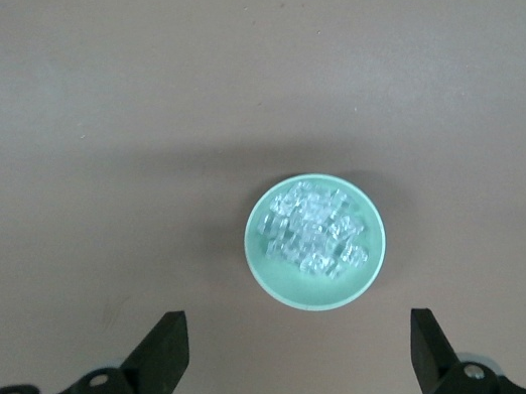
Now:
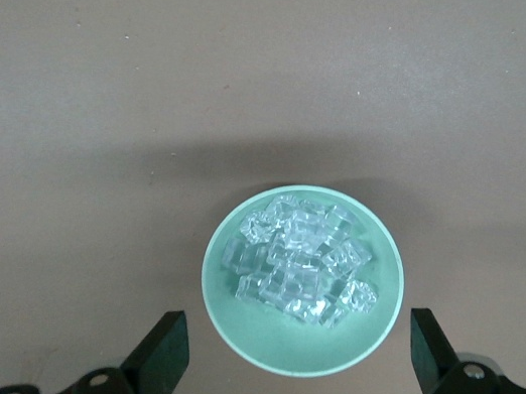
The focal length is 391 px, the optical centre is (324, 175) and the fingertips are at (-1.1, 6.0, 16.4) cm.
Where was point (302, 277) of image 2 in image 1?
[314, 240]
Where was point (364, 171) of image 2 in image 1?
[360, 165]
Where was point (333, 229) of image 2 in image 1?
[336, 206]
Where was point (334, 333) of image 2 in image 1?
[336, 281]
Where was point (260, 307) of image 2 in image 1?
[283, 263]
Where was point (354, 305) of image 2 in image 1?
[350, 262]
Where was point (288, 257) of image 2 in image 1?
[304, 226]
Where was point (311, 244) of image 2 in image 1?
[321, 217]
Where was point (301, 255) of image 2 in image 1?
[313, 225]
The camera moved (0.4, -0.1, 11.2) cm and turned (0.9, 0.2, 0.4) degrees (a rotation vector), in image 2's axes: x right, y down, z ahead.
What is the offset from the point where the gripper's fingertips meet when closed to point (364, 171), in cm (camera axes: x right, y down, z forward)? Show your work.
Match in image 1: (360, 165)
Lens distortion: small
With the camera's turn undone = (360, 165) rotated by (-0.9, -0.2, -0.4) degrees = (359, 171)
Disparity in x = 359 - 364 = -5 px, too small to triangulate
Estimated depth ≈ 30.0 cm
Right of the camera = (x - centre x) · depth / focal length = (364 - 324) · 30.0 / 391 = 3.1 cm
Down from the camera = (y - centre y) · depth / focal length = (171 - 175) · 30.0 / 391 = -0.3 cm
From the fingertips = (right, down, depth) - fingertips = (3.1, -0.3, 30.0) - (-1.1, 6.0, 16.4) = (4.2, -6.3, 13.6) cm
If I closed now, would that point be between the fingertips? no
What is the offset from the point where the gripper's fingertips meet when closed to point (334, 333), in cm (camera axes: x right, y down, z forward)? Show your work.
Match in image 1: (336, 281)
Lens distortion: small
With the camera's turn undone = (336, 281) rotated by (-0.9, -0.2, -0.4) degrees = (335, 288)
Disparity in y = 288 - 333 = -45 px
Pixels from centre = 288 - 175 = 113 px
Depth = (focal length · move down - pixels from centre · move ahead) / disparity = (391 · (-0.1) - 113 · 11.2) / (-45) = (-39.1 - 1265.6) / (-45) = -1304.7 / (-45) = 29.0 cm
Right of the camera = (x - centre x) · depth / focal length = (334 - 324) · 29.0 / 391 = 0.7 cm
Down from the camera = (y - centre y) · depth / focal length = (333 - 175) · 29.0 / 391 = 11.7 cm
From the fingertips = (right, down, depth) - fingertips = (0.7, 11.7, 29.0) - (-1.1, 6.0, 16.4) = (1.8, 5.7, 12.6) cm
If I closed now, would that point be between the fingertips? no
